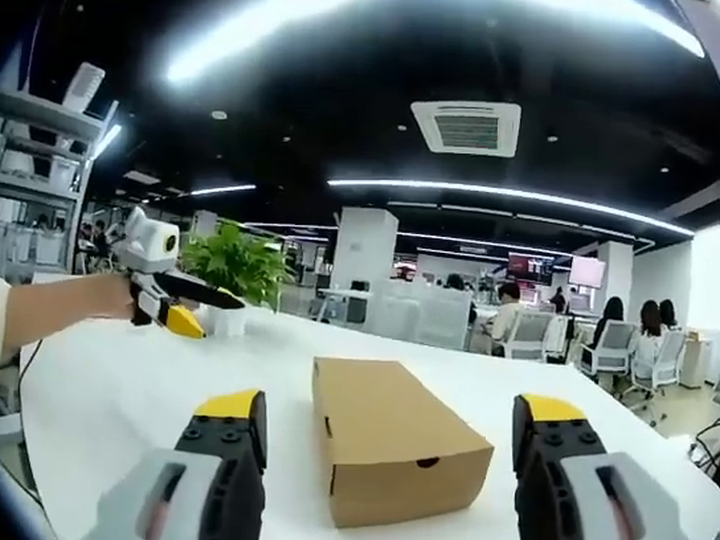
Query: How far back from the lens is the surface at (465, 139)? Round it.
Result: approximately 93 inches
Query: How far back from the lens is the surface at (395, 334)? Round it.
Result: approximately 46 inches
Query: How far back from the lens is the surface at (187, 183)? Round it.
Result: approximately 186 inches
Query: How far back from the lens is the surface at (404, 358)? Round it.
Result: approximately 33 inches
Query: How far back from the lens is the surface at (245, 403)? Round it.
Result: approximately 3 inches
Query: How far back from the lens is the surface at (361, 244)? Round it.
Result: approximately 212 inches
